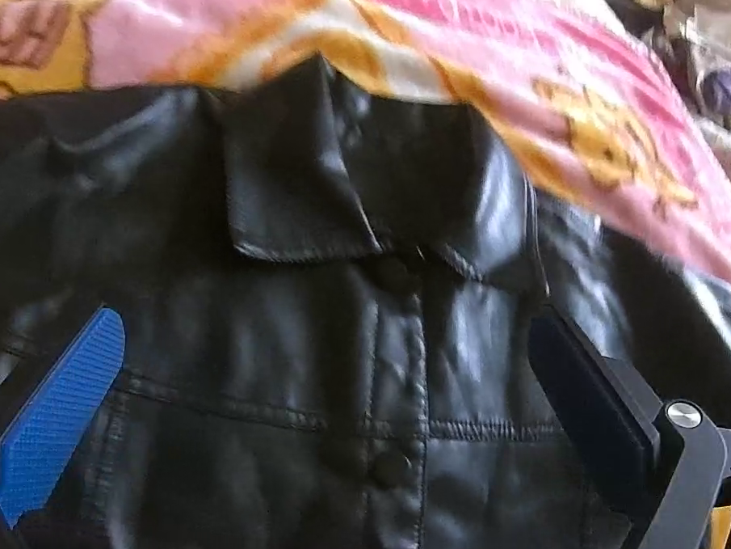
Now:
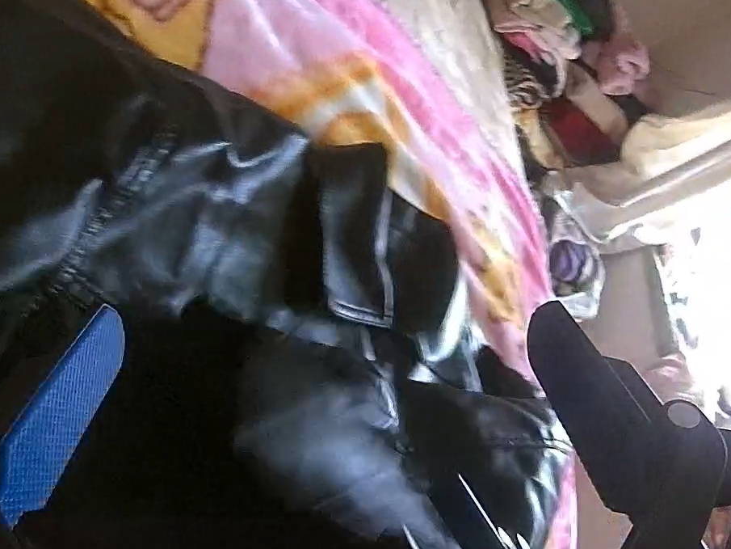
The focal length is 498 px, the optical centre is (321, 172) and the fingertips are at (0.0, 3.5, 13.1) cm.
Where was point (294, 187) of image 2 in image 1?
[197, 144]
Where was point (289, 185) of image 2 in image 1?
[190, 145]
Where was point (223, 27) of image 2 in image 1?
[104, 37]
